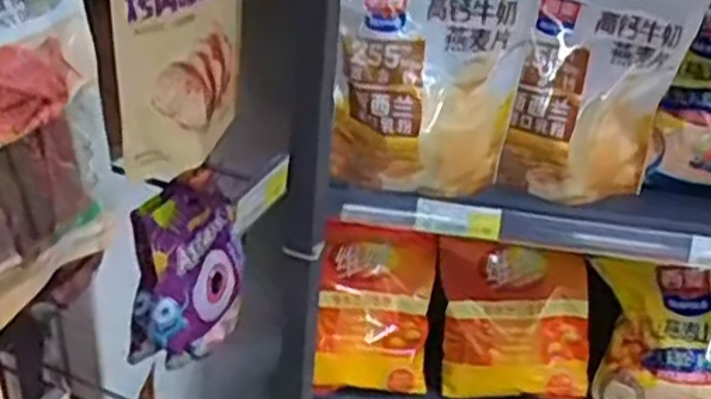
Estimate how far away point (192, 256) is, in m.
0.772
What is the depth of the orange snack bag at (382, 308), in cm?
122.8
